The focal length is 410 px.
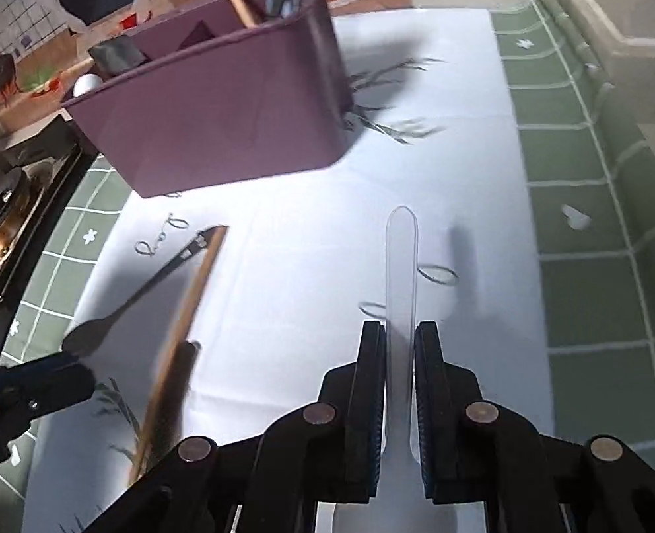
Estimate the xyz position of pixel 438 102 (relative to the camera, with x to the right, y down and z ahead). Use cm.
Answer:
(7.4, -11.3, 25.7)

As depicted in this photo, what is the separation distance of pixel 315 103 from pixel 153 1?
1.207ft

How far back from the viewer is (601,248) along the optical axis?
163 millimetres

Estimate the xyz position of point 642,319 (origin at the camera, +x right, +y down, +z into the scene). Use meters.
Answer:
(0.135, 0.027, 0.138)

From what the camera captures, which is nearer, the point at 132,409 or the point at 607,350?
the point at 607,350

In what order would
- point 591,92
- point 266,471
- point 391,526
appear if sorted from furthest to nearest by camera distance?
point 591,92 > point 391,526 > point 266,471

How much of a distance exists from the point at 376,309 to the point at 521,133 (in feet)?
0.464

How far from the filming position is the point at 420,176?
224 mm

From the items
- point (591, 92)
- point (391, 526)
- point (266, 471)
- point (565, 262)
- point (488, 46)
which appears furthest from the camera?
point (488, 46)

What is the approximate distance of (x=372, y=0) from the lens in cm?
34.9

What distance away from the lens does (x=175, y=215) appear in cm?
27.4

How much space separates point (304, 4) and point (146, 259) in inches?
7.35

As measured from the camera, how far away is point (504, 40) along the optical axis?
283 millimetres

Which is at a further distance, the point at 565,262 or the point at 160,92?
the point at 160,92

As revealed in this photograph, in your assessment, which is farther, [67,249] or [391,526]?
[67,249]

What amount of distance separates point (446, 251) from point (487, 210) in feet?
0.108

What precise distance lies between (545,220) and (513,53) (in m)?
0.175

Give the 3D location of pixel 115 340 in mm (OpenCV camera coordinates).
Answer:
(-135, 48, 229)

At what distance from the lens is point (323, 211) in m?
0.232

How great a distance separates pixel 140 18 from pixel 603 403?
1.944 feet

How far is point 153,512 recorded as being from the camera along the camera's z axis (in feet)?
0.194

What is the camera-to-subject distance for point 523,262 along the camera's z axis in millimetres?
176

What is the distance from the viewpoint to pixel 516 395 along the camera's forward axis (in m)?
0.145
